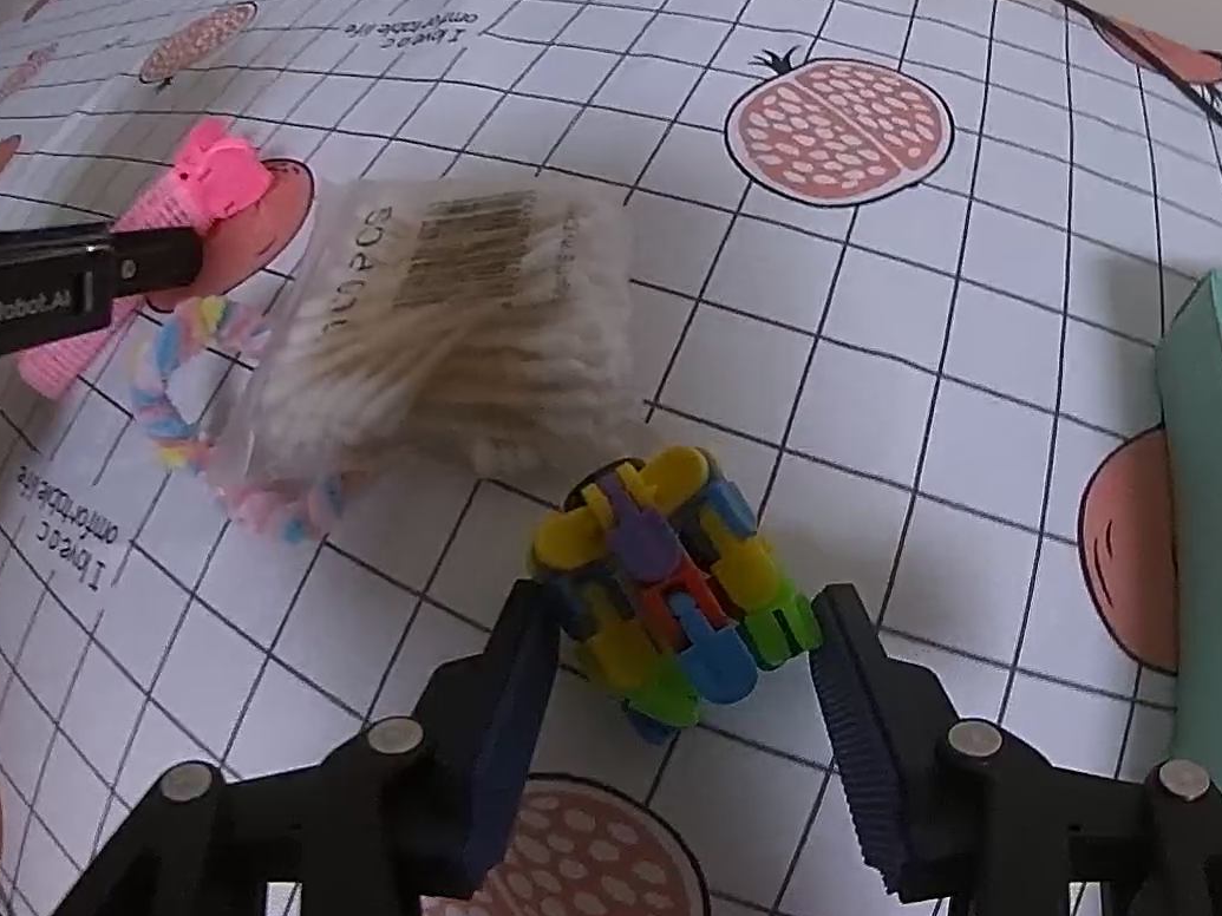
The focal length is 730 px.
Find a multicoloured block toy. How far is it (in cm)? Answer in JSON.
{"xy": [659, 566], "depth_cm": 10.4}
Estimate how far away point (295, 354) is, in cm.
13.3
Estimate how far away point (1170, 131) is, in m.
0.19
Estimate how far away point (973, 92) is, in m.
0.20
